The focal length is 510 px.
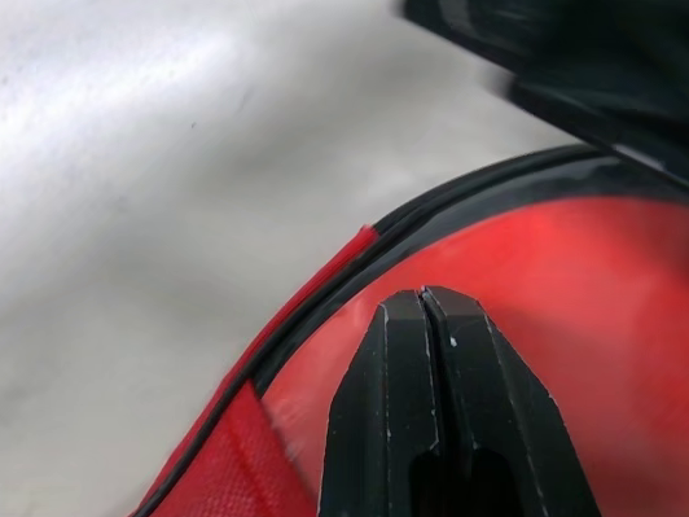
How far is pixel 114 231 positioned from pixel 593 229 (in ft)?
0.429

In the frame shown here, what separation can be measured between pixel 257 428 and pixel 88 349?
59 mm

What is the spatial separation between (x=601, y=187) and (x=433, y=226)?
0.041 m

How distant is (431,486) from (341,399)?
0.053ft

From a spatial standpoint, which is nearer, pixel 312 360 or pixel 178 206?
pixel 312 360

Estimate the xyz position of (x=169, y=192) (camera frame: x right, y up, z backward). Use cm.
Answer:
(-5.4, 2.0, -15.9)

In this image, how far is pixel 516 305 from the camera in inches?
4.37

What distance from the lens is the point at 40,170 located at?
0.555 feet

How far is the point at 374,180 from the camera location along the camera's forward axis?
150mm

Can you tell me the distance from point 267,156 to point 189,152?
26 millimetres

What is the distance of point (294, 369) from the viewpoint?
109 mm

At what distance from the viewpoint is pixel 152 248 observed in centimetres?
14.8

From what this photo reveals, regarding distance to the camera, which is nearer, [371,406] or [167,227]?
[371,406]

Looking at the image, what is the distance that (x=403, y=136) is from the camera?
155 millimetres

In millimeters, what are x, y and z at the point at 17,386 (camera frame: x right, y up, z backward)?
(-83, -33, -132)

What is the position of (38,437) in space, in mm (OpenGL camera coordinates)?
(-74, -43, -125)

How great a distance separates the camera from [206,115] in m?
0.173

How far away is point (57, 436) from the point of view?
12.5 centimetres

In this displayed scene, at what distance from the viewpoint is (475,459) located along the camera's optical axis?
2.44 inches

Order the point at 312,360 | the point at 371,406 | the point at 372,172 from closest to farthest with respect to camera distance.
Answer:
the point at 371,406 → the point at 312,360 → the point at 372,172

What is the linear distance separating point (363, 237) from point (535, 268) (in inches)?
1.57

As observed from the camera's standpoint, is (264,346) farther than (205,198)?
No

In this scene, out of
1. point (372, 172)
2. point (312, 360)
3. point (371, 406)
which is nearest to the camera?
point (371, 406)
